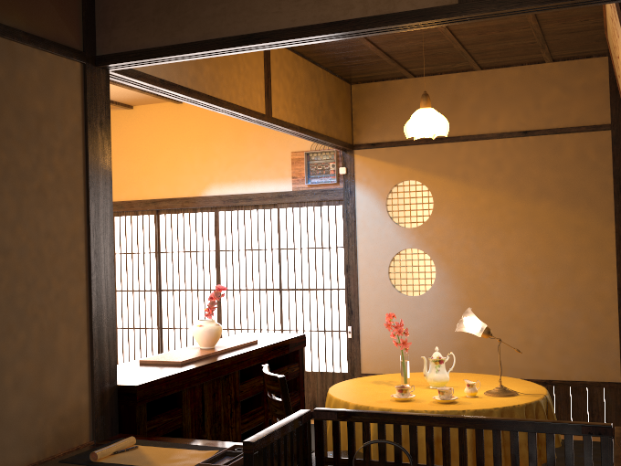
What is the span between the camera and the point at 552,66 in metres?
6.72

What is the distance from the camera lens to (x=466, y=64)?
6.72 meters

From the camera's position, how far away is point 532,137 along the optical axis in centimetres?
677

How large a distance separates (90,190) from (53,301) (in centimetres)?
54

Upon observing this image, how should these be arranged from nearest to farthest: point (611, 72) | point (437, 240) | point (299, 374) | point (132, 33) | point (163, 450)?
point (163, 450)
point (132, 33)
point (299, 374)
point (611, 72)
point (437, 240)

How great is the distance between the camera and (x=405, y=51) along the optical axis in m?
6.19

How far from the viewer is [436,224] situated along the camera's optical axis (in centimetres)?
704

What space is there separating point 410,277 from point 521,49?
149 inches

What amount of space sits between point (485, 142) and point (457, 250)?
942mm

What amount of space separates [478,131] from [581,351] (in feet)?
6.52

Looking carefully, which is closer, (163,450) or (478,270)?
(163,450)

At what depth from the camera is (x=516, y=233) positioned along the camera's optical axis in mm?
6809

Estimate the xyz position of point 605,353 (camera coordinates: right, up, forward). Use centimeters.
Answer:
(234, -96, 656)

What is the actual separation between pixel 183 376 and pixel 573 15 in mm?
3451

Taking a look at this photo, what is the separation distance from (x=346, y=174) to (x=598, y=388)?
2750mm

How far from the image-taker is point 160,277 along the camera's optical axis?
8067 millimetres

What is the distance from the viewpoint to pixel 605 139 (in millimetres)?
6573

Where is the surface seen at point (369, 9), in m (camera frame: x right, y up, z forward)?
(0.23, 0.88, 3.22)

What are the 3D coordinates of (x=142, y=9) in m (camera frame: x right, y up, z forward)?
(-0.75, 1.00, 3.59)

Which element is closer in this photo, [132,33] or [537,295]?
[132,33]

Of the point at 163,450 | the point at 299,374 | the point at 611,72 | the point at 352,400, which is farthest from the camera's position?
the point at 611,72

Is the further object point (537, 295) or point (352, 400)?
point (537, 295)

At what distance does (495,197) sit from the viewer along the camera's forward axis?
6.87 metres
